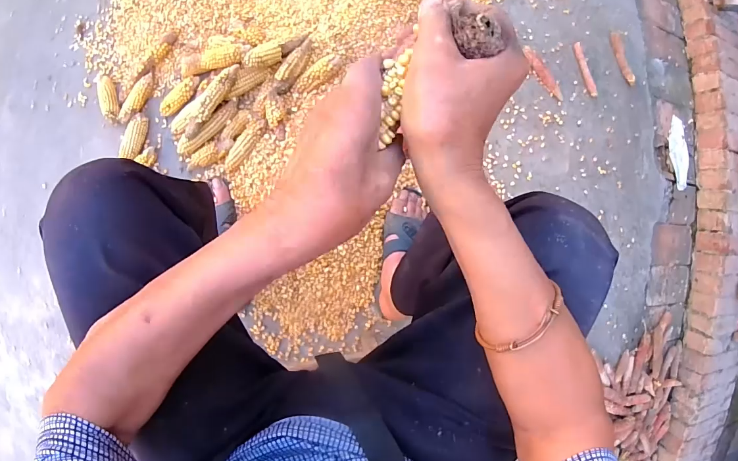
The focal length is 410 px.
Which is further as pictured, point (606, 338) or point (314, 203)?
point (606, 338)

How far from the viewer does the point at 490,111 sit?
0.226 meters

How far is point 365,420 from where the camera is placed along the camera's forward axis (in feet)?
1.166

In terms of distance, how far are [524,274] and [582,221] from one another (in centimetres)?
9.5

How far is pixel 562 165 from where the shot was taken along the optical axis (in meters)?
0.797

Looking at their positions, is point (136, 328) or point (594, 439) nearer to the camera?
point (136, 328)

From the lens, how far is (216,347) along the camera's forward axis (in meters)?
0.324

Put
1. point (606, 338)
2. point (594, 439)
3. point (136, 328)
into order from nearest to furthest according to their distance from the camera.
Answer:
point (136, 328) → point (594, 439) → point (606, 338)

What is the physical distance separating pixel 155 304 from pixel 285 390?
22.5 cm

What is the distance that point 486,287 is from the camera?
259 mm

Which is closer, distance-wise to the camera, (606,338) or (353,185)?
(353,185)

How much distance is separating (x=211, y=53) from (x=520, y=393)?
69.9 cm

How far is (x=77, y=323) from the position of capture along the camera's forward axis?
10.16 inches

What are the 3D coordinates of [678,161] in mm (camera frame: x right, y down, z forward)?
(801, -206, 825)

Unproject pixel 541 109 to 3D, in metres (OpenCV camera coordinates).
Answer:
(0.357, -0.265, 0.779)

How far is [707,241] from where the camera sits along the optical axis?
788mm

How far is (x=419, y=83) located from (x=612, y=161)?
31.68 inches

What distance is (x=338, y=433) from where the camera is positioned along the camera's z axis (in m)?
0.338

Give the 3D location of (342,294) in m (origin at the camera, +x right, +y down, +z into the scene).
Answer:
(-0.050, 0.120, 0.757)

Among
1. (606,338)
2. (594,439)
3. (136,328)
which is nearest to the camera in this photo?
(136,328)

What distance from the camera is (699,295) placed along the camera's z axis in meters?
0.814

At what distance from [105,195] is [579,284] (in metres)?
0.368

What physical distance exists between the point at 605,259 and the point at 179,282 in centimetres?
31.8
